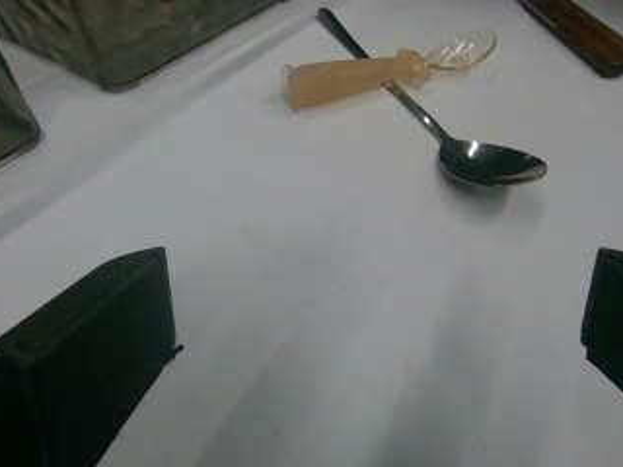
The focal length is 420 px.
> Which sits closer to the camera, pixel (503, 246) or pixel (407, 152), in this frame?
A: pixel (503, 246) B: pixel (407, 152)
A
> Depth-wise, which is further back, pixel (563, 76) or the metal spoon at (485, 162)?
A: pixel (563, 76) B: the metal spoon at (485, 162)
A
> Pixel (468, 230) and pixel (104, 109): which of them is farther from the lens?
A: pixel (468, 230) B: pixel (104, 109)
B
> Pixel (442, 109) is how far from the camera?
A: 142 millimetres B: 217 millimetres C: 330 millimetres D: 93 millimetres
B
